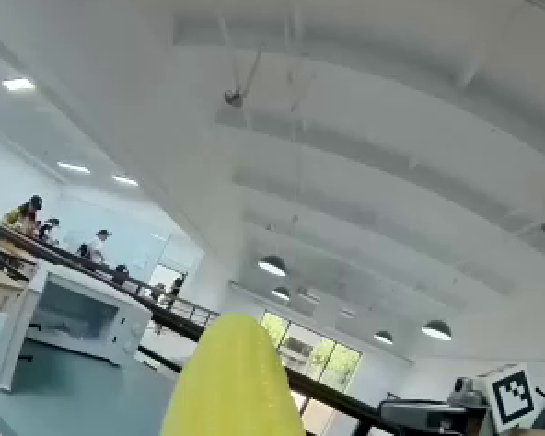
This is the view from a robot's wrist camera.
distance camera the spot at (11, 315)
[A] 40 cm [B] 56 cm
[A]
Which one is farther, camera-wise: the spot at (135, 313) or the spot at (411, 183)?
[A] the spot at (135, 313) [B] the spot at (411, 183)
[B]
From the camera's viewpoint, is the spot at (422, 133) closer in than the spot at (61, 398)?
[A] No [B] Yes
[A]
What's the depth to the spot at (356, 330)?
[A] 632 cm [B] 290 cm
[A]
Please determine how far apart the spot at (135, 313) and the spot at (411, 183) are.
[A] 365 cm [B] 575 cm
[A]
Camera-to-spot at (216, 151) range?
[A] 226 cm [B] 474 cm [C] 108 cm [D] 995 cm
[B]
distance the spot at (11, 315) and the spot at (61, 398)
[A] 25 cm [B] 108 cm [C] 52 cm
[A]
